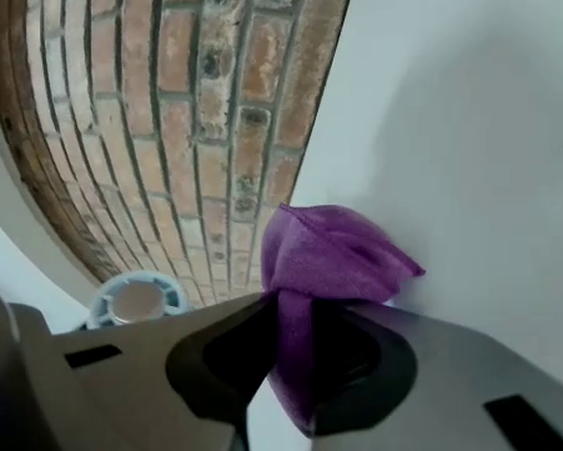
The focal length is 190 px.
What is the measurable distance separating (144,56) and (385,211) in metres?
0.34

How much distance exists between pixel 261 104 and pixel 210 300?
2.547 ft

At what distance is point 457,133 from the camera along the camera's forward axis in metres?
0.07

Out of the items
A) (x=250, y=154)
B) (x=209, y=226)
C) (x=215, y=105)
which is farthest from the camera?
(x=209, y=226)

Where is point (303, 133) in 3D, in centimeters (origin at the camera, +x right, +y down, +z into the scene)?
(3.4, -14.2, 26.6)

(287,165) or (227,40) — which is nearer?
(227,40)

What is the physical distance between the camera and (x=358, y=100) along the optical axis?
152mm

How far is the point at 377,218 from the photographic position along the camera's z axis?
0.15 m

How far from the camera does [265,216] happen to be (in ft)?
1.32

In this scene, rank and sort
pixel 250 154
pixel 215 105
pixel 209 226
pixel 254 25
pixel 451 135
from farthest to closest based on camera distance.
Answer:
pixel 209 226, pixel 250 154, pixel 215 105, pixel 254 25, pixel 451 135

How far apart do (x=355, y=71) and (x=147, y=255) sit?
638 mm

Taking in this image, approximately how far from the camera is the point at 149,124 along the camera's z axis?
0.23 meters

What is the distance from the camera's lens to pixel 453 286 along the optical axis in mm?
81

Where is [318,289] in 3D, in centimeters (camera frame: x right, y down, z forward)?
(1.8, 3.2, 9.1)

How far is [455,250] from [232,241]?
0.44 metres

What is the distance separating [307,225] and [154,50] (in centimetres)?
29.4

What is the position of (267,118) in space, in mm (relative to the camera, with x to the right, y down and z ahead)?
(-22, -155, 246)

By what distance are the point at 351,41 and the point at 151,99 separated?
0.28m

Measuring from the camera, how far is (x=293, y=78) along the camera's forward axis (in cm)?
20.5

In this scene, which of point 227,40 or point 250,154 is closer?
point 227,40

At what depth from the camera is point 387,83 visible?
0.370ft

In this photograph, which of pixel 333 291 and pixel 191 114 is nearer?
pixel 333 291

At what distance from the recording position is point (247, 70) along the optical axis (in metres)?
0.20
